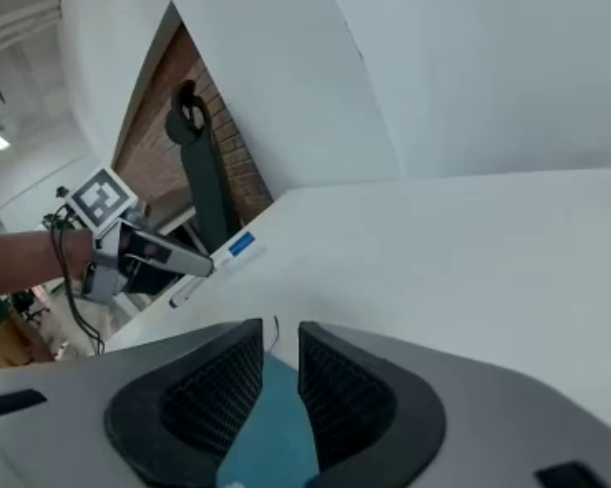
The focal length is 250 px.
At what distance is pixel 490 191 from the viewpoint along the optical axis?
0.267m

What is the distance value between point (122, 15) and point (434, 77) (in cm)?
98.0

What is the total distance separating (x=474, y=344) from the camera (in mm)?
161

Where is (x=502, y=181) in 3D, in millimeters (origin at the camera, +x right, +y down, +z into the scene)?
(248, -69, 269)

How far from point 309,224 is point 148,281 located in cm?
23.9

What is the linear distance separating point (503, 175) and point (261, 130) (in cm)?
40.9

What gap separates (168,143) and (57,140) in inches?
111.81

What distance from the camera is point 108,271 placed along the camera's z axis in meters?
0.242

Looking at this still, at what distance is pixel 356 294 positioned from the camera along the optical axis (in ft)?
0.826

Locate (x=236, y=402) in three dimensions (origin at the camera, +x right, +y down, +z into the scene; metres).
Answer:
(-0.027, 0.066, 0.096)

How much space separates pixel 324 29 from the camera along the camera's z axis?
25.1 centimetres

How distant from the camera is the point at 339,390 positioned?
87 millimetres

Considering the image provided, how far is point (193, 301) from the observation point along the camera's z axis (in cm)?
34.5

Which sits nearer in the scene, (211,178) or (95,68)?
(211,178)

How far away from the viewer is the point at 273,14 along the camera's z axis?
0.265 meters

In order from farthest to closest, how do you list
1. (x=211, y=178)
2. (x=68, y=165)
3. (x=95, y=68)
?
(x=68, y=165) → (x=95, y=68) → (x=211, y=178)

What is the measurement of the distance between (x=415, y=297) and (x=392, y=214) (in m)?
0.136

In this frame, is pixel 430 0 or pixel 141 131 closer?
pixel 430 0

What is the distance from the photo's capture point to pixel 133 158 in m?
1.646

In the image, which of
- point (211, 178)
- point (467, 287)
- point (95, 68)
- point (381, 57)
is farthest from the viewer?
point (95, 68)

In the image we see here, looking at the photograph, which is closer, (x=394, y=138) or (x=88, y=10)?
(x=394, y=138)

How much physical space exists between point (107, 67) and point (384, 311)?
1.456 meters

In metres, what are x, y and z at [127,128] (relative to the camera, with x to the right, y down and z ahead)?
(-1.131, -0.698, 1.253)
